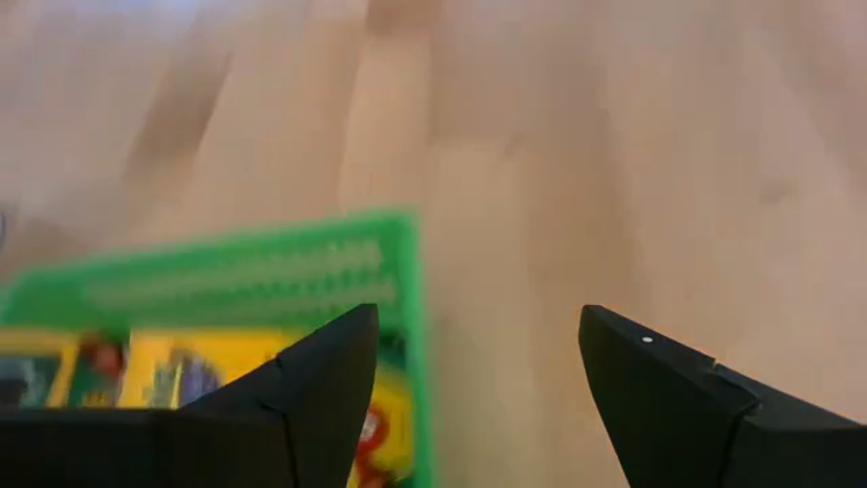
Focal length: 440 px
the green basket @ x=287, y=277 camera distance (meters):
0.170
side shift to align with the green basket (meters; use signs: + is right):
-0.068
